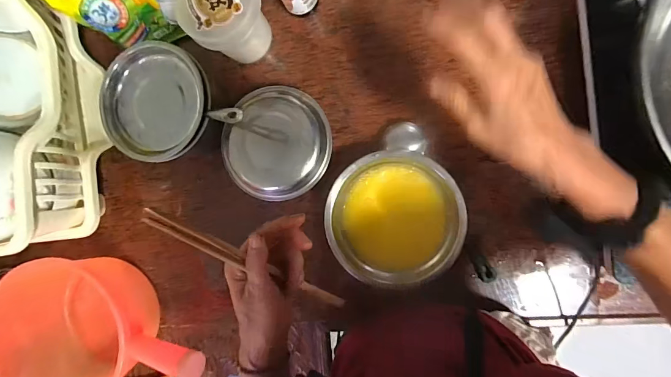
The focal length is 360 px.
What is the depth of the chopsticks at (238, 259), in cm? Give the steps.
Edge pixels: (142, 211), (341, 306)
True span ≈ 20.4 cm
Span in pixels = sqrt((341 - 142)^2 + (306 - 211)^2) = 221 px
Distance from the camera = focal length * true span / span in pixels = 360 * 20.4 / 221 = 33.2 cm
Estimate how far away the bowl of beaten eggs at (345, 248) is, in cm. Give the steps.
Edge pixels: (324, 218), (467, 218)
True span ≈ 19.4 cm
Span in pixels = 467 - 324 = 143 px
Distance from the camera = focal length * true span / span in pixels = 360 * 19.4 / 143 = 48.8 cm
